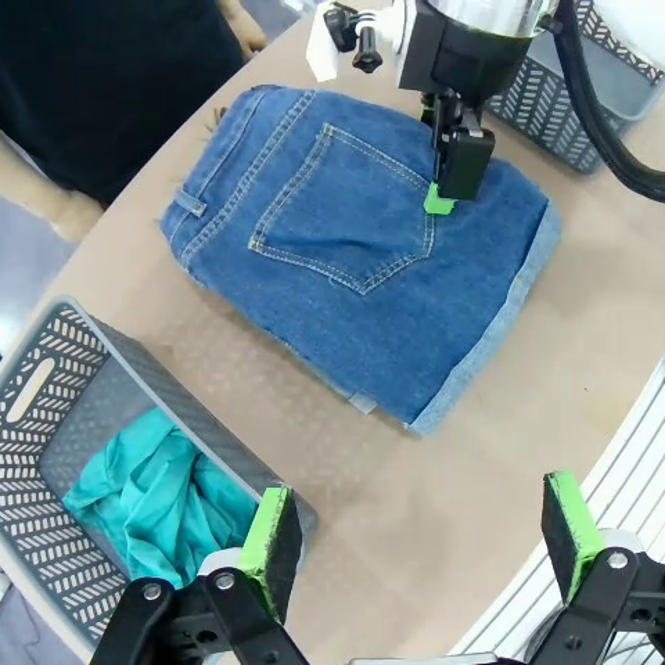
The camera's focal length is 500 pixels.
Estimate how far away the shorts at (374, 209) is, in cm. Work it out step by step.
True span ≈ 21.5 cm
Endpoints: (288, 348), (426, 127)
Apparent span = √((426 − 288)² + (348 − 127)²) = 261 px
Depth = focal length × true span / apparent span = 500 × 21.5 / 261 = 41.2 cm
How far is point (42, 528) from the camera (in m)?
0.371
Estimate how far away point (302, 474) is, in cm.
45.1
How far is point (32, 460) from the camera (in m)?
0.430
